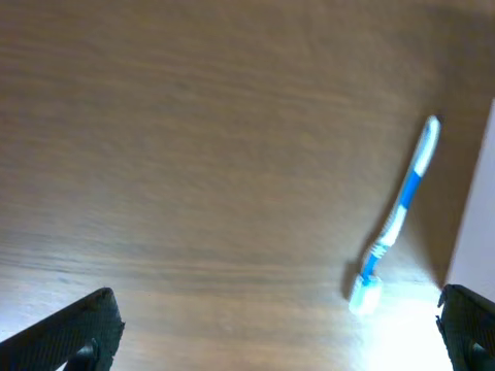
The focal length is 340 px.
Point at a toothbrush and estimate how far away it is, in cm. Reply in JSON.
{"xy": [368, 284], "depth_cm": 31.2}
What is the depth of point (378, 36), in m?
0.27
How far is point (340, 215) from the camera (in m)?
0.30
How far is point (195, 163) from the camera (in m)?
0.28
